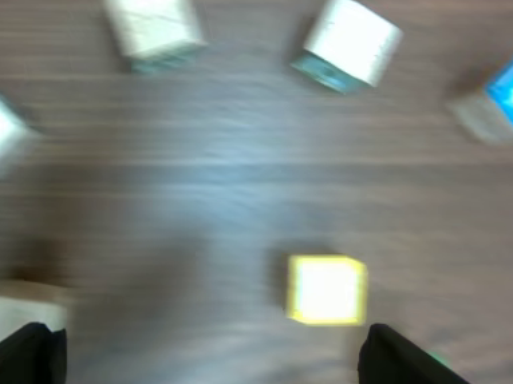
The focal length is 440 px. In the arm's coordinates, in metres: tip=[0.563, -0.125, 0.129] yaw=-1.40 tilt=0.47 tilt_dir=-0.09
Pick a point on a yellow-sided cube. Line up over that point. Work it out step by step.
Yellow-sided cube: pixel (327, 278)
Spot straight below the gripper: (162, 258)
Offset right in the picture ≈ 0.075 m
Offset up in the picture ≈ -0.006 m
Picture right, in the arm's axes = (cos(yaw), sin(yaw)) = (cos(-1.40), sin(-1.40)) = (0.170, -0.985)
Picture up, in the arm's axes = (-sin(yaw), cos(yaw)) = (0.985, 0.170)
Move = offset right × picture right + offset up × picture up = 0.075 × (0.170, -0.985) + (-0.006) × (0.985, 0.170) = (0.007, -0.075) m
Target = tip + move = (0.563, -0.125) + (0.007, -0.075) = (0.570, -0.200) m
Distance to move = √(0.007² + (-0.075)²) = 0.075 m
Lined up to begin with (within 0.02 m)? 0.075 ≥ 0.02, so no
